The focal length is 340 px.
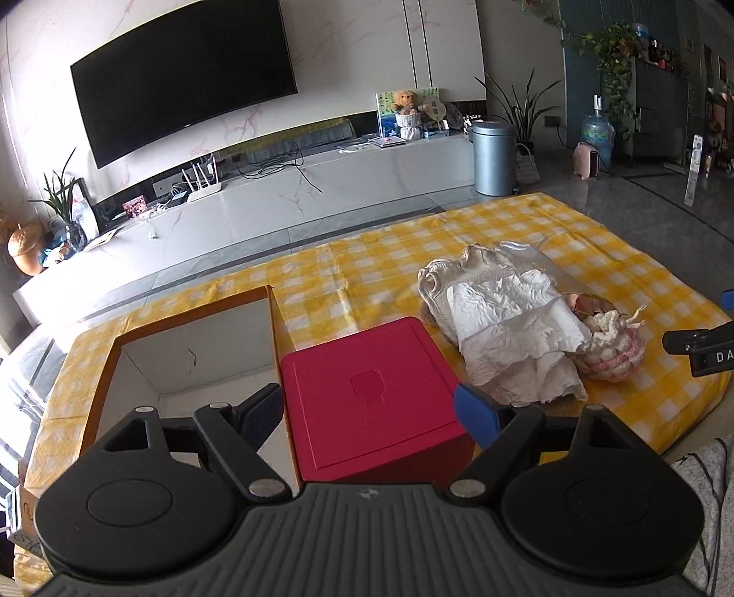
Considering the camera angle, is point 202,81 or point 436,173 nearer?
point 202,81

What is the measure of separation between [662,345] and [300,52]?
6.171 ft

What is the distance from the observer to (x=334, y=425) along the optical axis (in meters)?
0.197

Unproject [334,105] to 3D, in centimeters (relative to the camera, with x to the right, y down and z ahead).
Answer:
(-18.3, -108.7, 161.9)

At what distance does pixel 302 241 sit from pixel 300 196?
0.848 feet

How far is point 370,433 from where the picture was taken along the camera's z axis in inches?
7.47

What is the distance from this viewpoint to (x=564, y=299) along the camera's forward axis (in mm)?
302

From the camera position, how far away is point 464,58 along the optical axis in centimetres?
159.5

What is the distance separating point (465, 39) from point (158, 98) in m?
1.737

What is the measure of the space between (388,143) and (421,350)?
1.687 meters

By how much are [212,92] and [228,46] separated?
249mm

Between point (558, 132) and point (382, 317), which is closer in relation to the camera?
point (382, 317)

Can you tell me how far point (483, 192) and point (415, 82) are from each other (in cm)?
75.4

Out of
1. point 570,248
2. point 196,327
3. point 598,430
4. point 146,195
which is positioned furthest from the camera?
point 146,195

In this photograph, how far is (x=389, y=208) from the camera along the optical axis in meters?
1.708

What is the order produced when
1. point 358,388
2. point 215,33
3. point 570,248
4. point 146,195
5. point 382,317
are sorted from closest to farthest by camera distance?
point 358,388 < point 382,317 < point 570,248 < point 215,33 < point 146,195

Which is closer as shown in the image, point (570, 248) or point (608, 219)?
point (570, 248)

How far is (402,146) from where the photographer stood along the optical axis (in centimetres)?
162.0

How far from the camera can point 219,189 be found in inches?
59.68

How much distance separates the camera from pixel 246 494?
0.057m

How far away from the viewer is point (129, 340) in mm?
326

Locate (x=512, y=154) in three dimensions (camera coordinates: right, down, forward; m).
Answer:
(0.755, -0.799, 1.557)

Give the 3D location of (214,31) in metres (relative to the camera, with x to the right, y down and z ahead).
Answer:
(-0.739, -1.318, 1.113)
